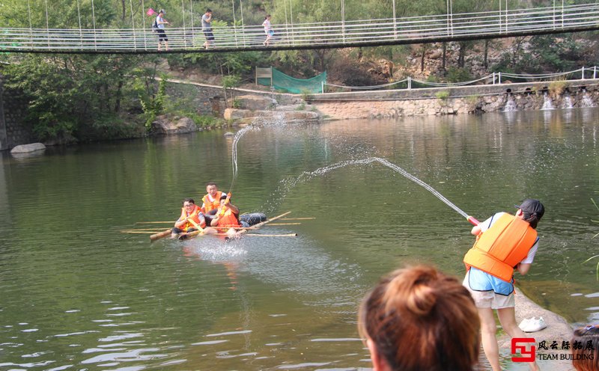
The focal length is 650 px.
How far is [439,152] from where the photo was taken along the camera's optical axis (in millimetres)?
24406

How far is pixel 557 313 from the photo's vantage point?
831 centimetres

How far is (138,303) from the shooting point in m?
9.91

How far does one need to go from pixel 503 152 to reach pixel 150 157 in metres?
15.1

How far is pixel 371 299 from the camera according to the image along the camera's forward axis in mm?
2045

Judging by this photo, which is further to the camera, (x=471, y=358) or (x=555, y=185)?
(x=555, y=185)

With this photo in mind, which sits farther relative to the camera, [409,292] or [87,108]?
[87,108]

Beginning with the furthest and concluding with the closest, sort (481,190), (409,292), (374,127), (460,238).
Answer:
(374,127) > (481,190) > (460,238) > (409,292)

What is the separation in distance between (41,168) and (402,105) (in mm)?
26277

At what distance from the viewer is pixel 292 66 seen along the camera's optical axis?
52469 mm

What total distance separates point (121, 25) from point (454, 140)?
2608 centimetres

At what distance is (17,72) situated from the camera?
3566 centimetres

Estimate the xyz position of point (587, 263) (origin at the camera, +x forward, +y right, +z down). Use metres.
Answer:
(10.38, 4.62, 1.26)

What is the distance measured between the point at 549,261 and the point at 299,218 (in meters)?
6.08

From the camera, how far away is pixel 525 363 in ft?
21.5

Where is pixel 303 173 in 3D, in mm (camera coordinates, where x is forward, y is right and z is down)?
(21688, 138, -415)

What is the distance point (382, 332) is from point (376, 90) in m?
46.0

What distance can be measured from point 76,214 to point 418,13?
120 feet

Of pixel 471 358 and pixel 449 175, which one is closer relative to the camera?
pixel 471 358

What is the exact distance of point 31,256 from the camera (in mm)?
12992

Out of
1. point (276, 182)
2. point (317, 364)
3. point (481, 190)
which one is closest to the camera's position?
point (317, 364)

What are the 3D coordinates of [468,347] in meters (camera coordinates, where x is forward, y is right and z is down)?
(2.04, 0.53, 0.51)

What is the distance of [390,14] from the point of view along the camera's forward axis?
4888 centimetres
